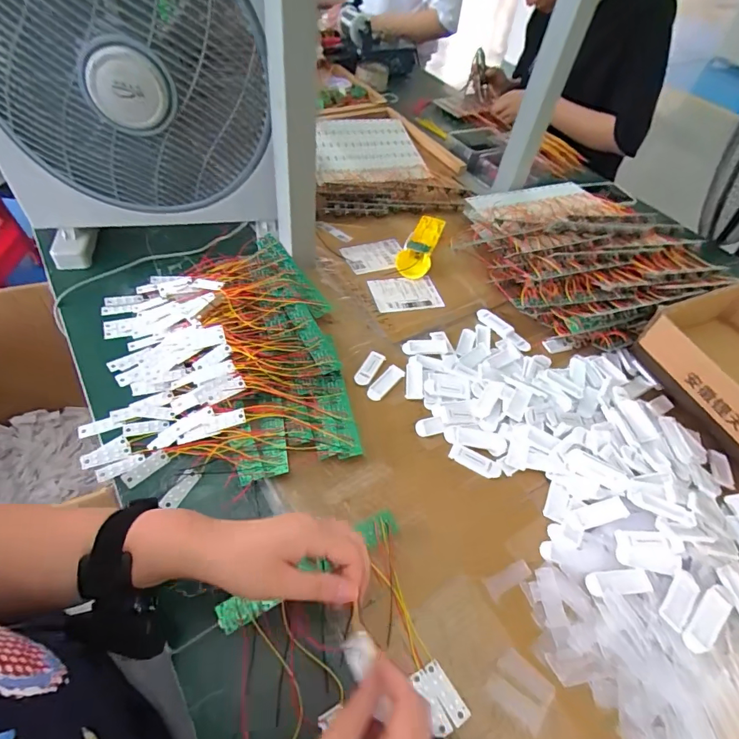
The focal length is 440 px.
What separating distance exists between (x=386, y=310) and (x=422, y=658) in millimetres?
422

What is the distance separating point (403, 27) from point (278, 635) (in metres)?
1.720

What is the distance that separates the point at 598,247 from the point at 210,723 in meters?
0.714

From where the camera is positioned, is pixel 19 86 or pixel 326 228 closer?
pixel 19 86

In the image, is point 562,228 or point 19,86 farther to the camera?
point 562,228

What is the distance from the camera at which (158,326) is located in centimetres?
58.1

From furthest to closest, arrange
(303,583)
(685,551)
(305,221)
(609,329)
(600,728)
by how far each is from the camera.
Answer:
1. (305,221)
2. (609,329)
3. (685,551)
4. (600,728)
5. (303,583)

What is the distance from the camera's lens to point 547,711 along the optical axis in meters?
0.364

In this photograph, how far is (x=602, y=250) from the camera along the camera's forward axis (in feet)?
2.116

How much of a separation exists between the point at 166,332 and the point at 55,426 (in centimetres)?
89.7

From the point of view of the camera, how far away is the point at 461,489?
1.566ft

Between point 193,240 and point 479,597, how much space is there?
623 millimetres

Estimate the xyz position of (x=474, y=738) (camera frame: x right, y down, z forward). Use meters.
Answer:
(0.084, 0.294, 0.353)

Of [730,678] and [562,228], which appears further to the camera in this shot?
[562,228]

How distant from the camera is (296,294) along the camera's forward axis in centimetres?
59.6

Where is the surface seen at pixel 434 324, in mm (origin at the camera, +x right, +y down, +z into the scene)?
(93, -65, 637)

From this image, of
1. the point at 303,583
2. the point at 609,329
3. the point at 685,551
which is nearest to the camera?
the point at 303,583

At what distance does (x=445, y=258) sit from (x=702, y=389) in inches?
15.06

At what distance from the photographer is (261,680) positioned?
0.363 meters

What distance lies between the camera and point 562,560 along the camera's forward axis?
435 mm

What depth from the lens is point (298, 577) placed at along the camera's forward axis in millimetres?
325

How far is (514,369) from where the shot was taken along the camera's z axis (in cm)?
59.1

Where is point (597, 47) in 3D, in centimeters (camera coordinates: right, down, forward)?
(50.7, -71.6, 98.5)
